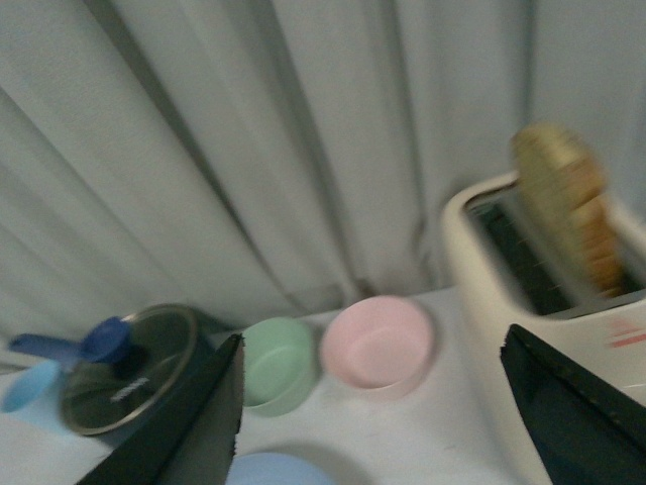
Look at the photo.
In the image, the toaster is, relative to the pink bowl @ 378,344, on the right.
Moving the light blue plate @ 256,469 over to the toaster requires a horizontal shift in the frame to the right.
The pink bowl @ 378,344 is the target; the vertical direction the light blue plate @ 256,469 needs to travel in the image is up.
Sliding the light blue plate @ 256,469 over to the toaster would move it in the image in this vertical direction: up.
In terms of distance from the viewer, the toaster is, compared with the pink bowl @ 378,344, closer.
